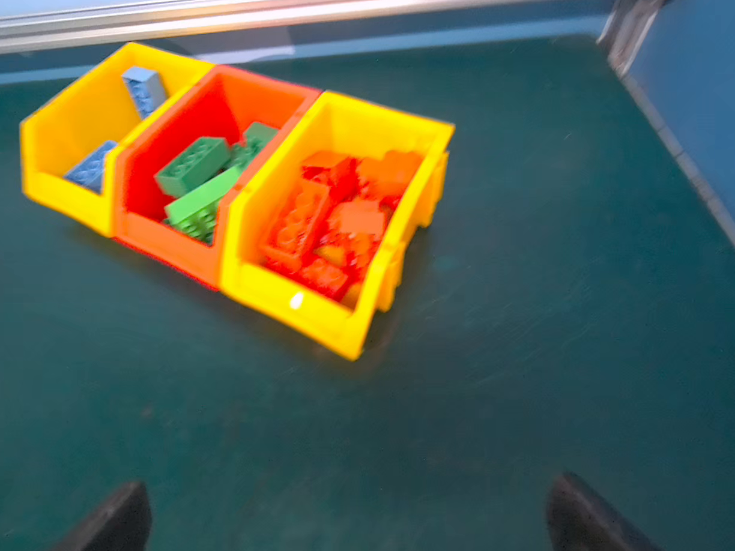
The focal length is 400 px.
Q1. Depth reading at the spot at column 274, row 246 (centimetres)? Tell me briefly.
A1. Close to 32.3 centimetres.

Q2. Say which is nearer to the lens: the spot at column 123, row 2 or the spot at column 252, row 199. Answer in a sentence.
A2. It looks like the spot at column 252, row 199 is nearer.

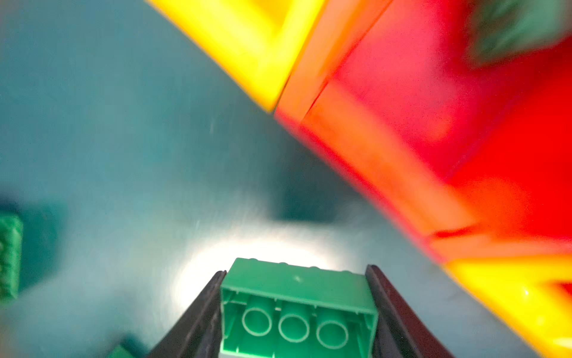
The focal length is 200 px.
Q3. Depth reading at the spot at column 292, row 246 (centimetres)? Tell me briefly.
A3. Close to 14.5 centimetres.

Q4. Say which is nearer to the lens: the spot at column 368, row 282 or the spot at column 275, row 135. Answer in a sentence.
A4. It looks like the spot at column 368, row 282 is nearer.

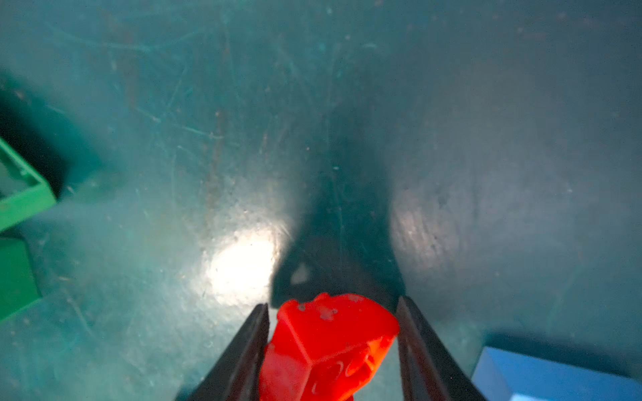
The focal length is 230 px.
Q5. Depth reading at the spot at column 395, row 346 (centimetres)? Tell me briefly.
A5. Close to 10.3 centimetres.

Q6. Say which is nearer to the lens: the spot at column 485, row 131 or the spot at column 59, row 286. Answer in a sentence.
A6. It looks like the spot at column 485, row 131 is nearer.

